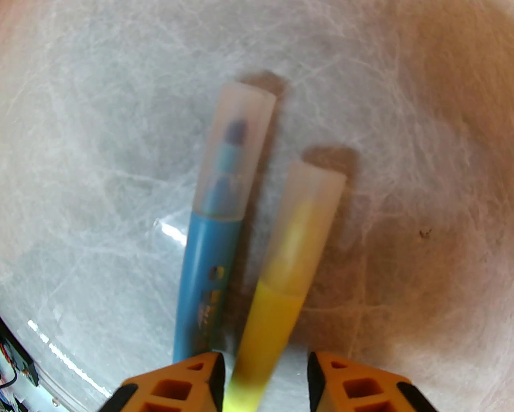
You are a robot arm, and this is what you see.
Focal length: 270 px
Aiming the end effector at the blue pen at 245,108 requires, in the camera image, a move up.
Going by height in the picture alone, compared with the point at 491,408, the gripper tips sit higher.
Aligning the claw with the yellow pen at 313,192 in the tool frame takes 11 mm to the right and 60 mm up.
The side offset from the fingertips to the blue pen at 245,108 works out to 6 mm to the left.
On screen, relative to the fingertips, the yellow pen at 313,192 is higher.
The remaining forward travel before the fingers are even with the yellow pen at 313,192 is 7 mm.
